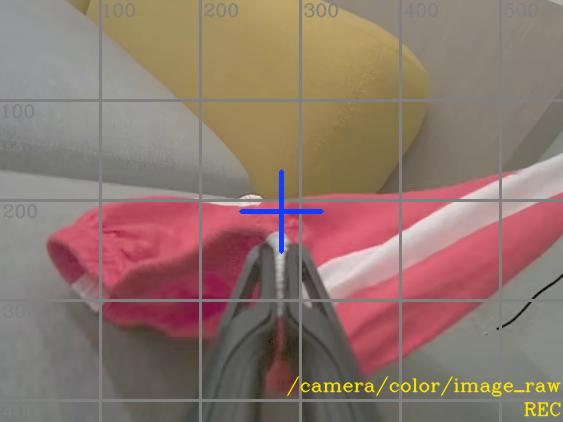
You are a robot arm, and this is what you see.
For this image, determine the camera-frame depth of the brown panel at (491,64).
Depth: 84.1 cm.
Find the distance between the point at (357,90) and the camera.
Depth: 70.8 cm.
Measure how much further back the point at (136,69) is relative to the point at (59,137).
I'd say 40.9 cm.
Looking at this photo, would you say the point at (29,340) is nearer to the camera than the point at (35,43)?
Yep.
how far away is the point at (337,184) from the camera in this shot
Roughly 78.7 cm from the viewpoint.
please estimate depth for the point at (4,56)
52.0 cm from the camera.
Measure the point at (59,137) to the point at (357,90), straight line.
Looks like 47.8 cm.
